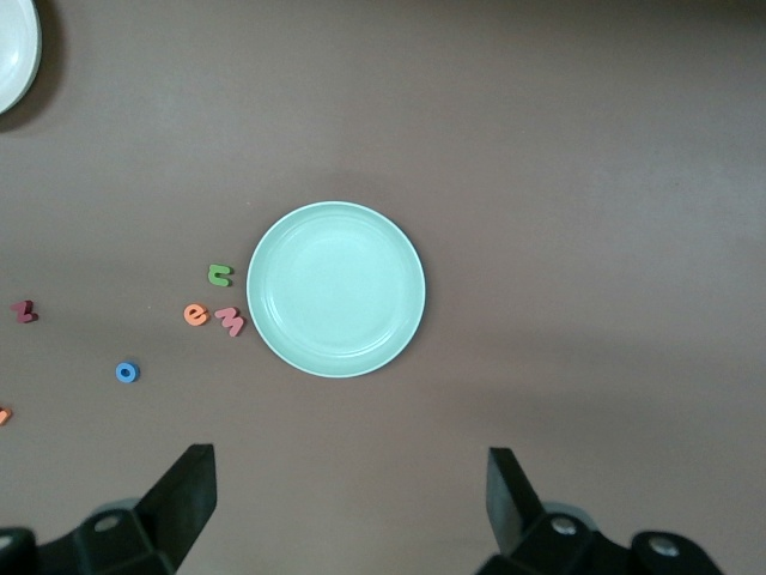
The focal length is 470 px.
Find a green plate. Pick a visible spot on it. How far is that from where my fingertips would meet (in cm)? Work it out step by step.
Where the fingertips would meet: pixel (355, 457), depth ≈ 16.4 cm
Green plate: pixel (336, 280), depth ≈ 53.2 cm
Forward = object depth - fingertip depth = 53.2 - 16.4 = 36.8 cm
Right of the fingertips ≈ -4.5 cm
Down from the fingertips ≈ -6.9 cm
Straight-line distance = √(forward² + right² + down²) = √(36.8² + (-4.5)² + (-6.9)²) = 37.7 cm
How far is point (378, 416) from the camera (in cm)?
56.3
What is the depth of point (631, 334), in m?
0.533
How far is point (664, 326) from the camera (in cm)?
52.9
